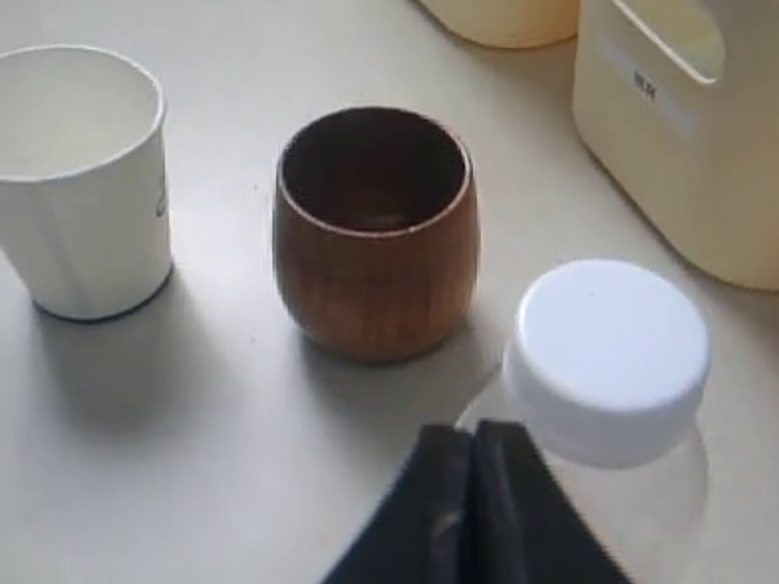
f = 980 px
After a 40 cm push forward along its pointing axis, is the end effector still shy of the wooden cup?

No.

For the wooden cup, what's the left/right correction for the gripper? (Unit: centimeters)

I'd say 3.7 cm left.

